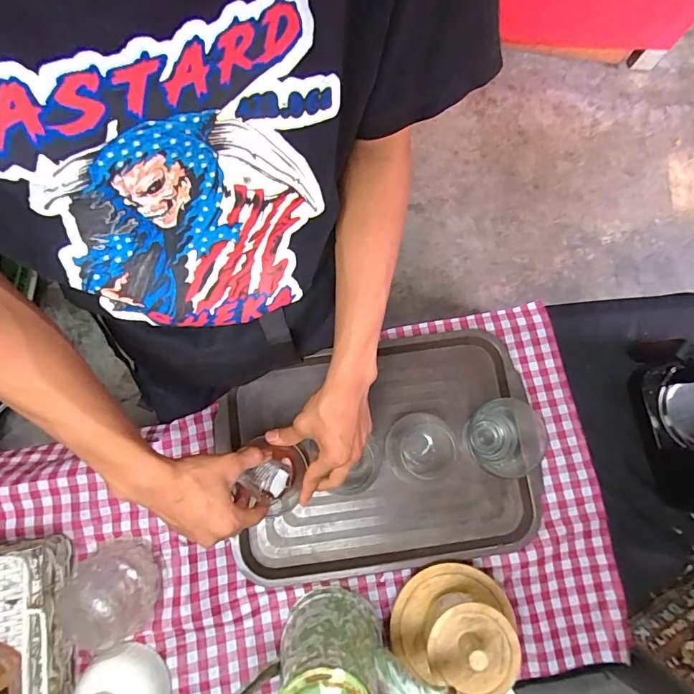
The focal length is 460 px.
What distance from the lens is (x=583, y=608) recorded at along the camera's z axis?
1.979 feet

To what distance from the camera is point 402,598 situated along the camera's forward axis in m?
0.577

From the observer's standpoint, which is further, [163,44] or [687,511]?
[687,511]

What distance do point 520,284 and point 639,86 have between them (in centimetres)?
70.8

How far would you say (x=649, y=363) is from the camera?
592 mm

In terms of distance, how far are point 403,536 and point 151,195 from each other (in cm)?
52.0

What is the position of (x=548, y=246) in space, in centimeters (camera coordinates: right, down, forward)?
(60.5, -30.1, 137.4)

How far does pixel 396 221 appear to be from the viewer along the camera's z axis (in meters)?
0.429

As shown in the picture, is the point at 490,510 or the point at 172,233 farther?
the point at 490,510

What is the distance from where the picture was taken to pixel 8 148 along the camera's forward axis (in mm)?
252

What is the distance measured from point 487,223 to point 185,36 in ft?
4.283

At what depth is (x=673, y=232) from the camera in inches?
53.33

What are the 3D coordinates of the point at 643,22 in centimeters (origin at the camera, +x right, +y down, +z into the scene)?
(80.1, -87.6, 123.3)

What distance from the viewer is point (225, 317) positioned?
1.407ft

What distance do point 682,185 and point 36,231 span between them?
64.64 inches

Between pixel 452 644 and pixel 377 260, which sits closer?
pixel 377 260

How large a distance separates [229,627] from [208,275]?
462mm

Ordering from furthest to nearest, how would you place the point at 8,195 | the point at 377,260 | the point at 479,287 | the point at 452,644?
1. the point at 479,287
2. the point at 452,644
3. the point at 377,260
4. the point at 8,195

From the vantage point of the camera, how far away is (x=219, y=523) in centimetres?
41.8

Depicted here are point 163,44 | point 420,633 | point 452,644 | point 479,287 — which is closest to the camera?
point 163,44

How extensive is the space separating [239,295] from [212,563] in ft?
1.258

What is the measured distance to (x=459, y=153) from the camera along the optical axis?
1416mm

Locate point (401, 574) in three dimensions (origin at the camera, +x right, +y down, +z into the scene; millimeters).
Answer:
(73, 306, 614)
